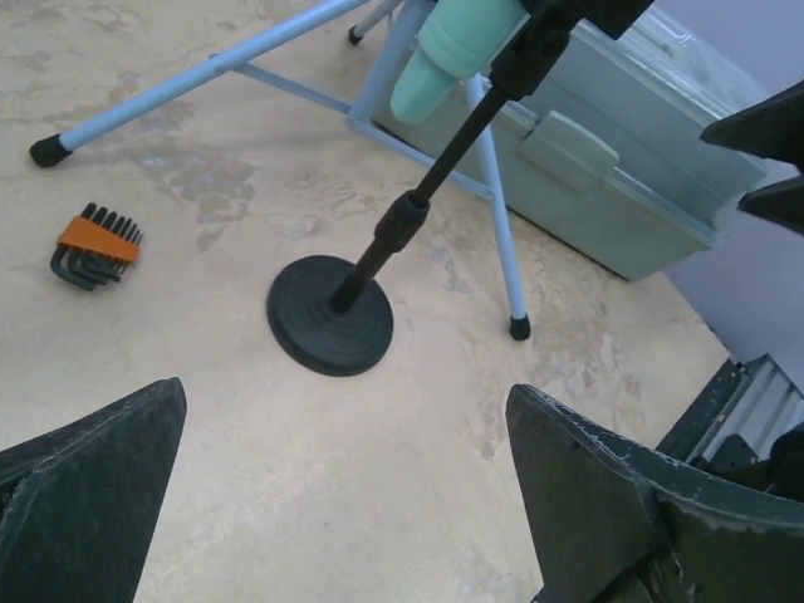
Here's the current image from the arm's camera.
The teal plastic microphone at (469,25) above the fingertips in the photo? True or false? True.
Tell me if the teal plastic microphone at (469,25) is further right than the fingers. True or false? True.
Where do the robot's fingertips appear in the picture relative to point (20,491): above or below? Above.
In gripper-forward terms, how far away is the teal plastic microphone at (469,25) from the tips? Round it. Roughly 0.15 m.
